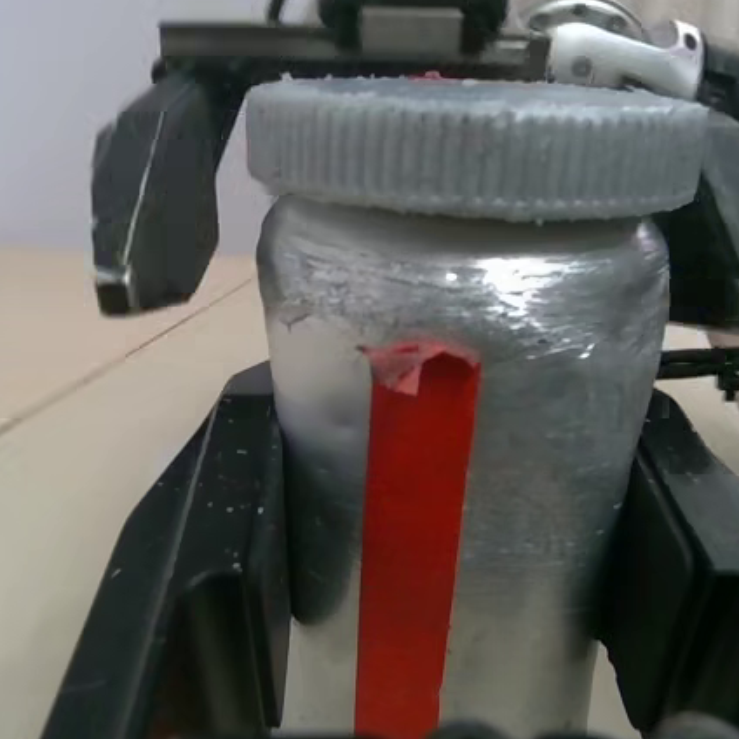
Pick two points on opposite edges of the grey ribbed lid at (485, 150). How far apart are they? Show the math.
True size ≈ 4.2 cm
Endpoints: (248, 136), (702, 163)
Size in the image = √((702 - 248)² + (163 - 136)²) = 455 px
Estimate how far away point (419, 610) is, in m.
0.066
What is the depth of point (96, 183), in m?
0.081
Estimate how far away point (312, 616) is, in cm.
7.6
